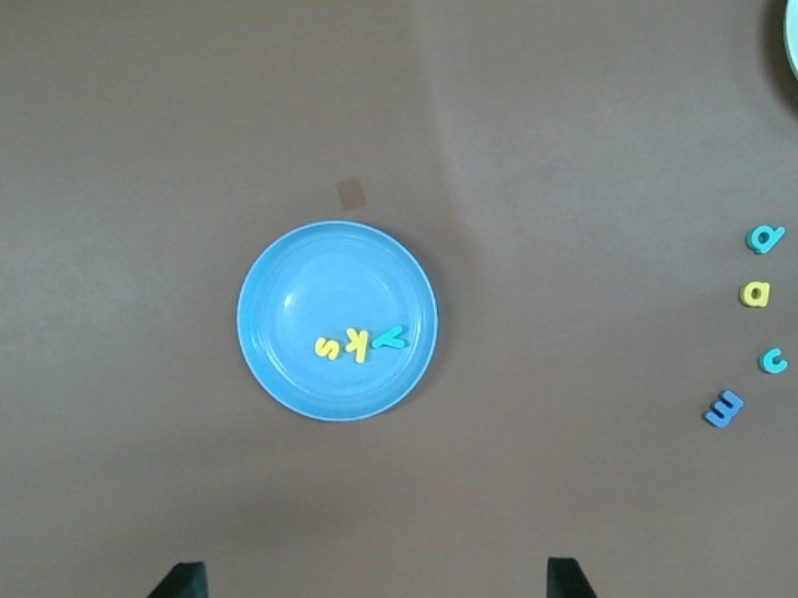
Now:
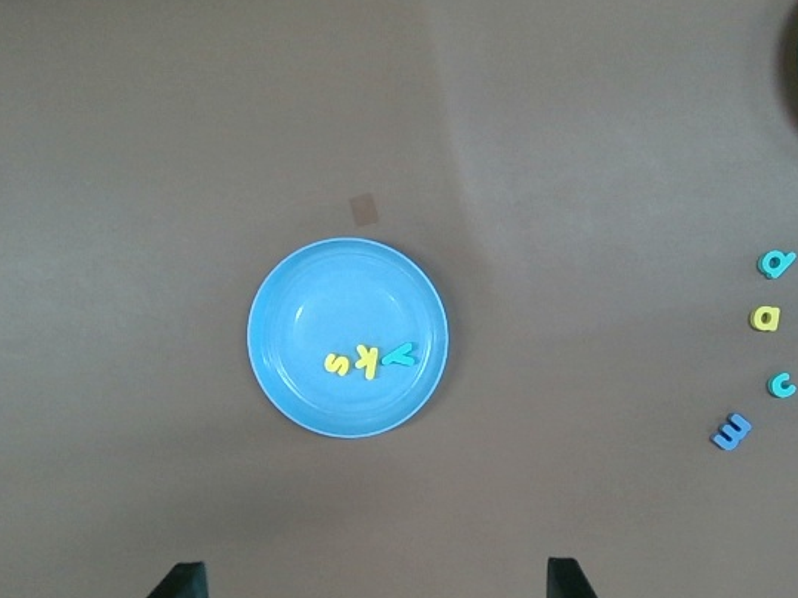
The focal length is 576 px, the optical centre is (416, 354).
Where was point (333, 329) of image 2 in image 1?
[323, 313]
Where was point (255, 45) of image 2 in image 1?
[239, 30]
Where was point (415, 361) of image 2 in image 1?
[405, 344]
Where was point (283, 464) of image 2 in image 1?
[276, 449]
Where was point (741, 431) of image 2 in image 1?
[733, 408]
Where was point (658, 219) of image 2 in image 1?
[645, 197]
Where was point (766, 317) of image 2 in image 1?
[756, 293]
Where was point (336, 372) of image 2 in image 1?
[327, 356]
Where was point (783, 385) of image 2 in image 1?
[775, 361]
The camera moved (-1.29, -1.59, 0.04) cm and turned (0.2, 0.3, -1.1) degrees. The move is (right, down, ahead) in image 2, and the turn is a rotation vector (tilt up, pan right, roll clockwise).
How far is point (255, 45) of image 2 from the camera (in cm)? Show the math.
In image 1: (239, 30)
Lens distortion: small
Corrected for the turn = (239, 30) rotated by (-0.2, -0.3, 1.1) degrees = (242, 29)
Shift in y = 29 − 45 = -16 px
Pixels from centre = 29 − 354 = -325 px
Depth = (focal length × move down − pixels from centre × move ahead) ÷ shift = (576 × (-1.59) − (-325) × 0.04) ÷ (-16) = (-915.84 − (-13)) ÷ (-16) = -902.84 ÷ (-16) = 56.4 cm
